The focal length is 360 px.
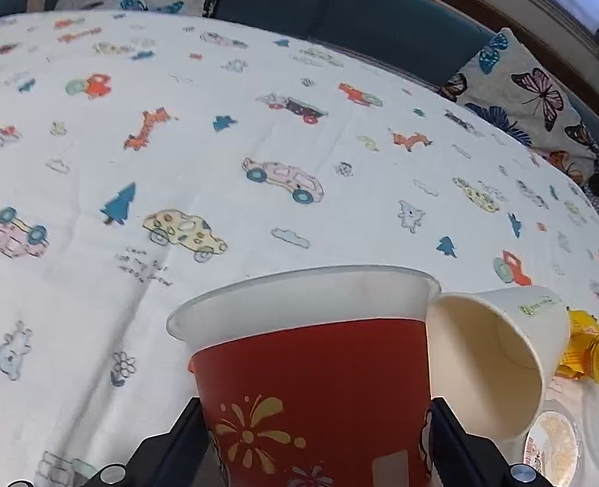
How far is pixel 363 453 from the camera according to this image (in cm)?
7.2

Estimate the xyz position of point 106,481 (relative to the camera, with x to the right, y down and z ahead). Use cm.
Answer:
(-4.8, 5.4, 6.2)

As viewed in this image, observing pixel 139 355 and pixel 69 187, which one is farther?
pixel 69 187

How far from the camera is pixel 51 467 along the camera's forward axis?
0.095m

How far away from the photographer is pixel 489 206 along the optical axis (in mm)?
288

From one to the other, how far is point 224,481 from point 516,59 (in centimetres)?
119.8

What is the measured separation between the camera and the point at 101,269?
6.24 inches

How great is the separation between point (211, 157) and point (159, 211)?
5.4 cm

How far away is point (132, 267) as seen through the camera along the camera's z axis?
0.537ft

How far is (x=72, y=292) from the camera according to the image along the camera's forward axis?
0.147m

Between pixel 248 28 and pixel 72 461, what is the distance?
0.439 m

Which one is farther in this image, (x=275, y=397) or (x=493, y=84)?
(x=493, y=84)

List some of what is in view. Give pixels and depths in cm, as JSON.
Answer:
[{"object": "red paper cup", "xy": [316, 439], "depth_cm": 7.2}]

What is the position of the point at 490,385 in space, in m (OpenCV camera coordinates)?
(0.092, 0.065, 0.144)

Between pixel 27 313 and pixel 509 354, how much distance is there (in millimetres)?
222

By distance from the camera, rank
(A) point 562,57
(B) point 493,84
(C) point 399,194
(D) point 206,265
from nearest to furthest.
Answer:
(D) point 206,265 → (C) point 399,194 → (B) point 493,84 → (A) point 562,57

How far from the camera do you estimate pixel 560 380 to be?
0.649 feet

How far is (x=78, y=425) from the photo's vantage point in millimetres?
112
